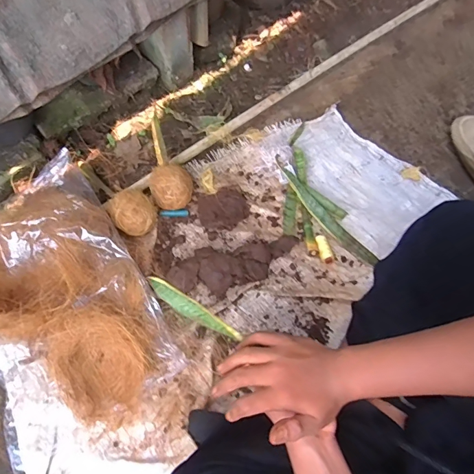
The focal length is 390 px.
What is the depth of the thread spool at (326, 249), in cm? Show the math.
Edge pixels: (318, 235), (330, 263)
Real size ≈ 5.8 cm
Size in pixels = sqrt((330 - 318)^2 + (263 - 235)^2) = 30 px
Distance from the camera = focal length * real size / size in pixels = 390 * 5.8 / 30 = 75.4 cm
